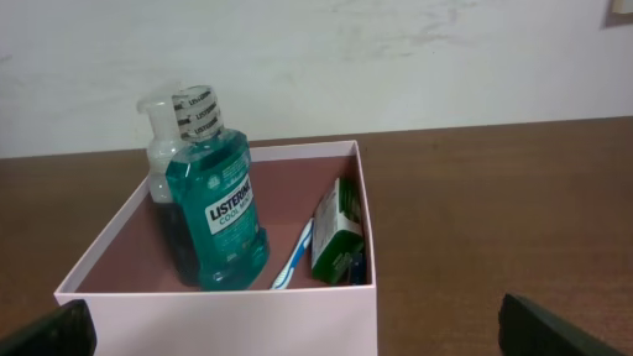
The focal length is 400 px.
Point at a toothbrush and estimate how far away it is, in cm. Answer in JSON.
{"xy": [287, 275], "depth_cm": 35.3}
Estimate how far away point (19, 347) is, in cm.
7.1
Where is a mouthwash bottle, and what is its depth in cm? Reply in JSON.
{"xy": [210, 163], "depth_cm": 28.8}
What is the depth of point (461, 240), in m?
0.374
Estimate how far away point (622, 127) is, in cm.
52.9
